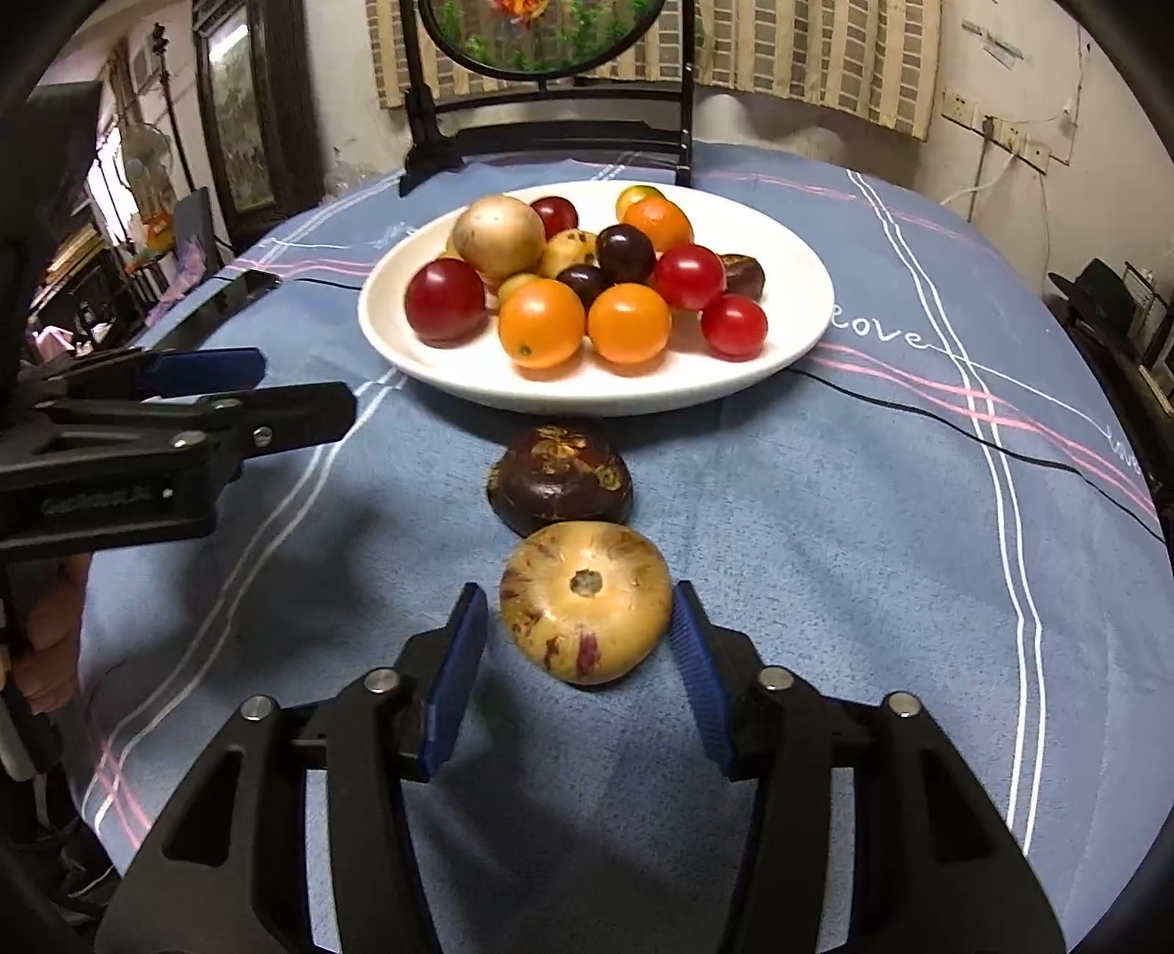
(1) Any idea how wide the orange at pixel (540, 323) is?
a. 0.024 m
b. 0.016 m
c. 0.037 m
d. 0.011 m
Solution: c
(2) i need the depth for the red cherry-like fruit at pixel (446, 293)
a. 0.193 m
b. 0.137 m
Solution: a
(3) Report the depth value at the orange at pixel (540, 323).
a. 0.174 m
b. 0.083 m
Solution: a
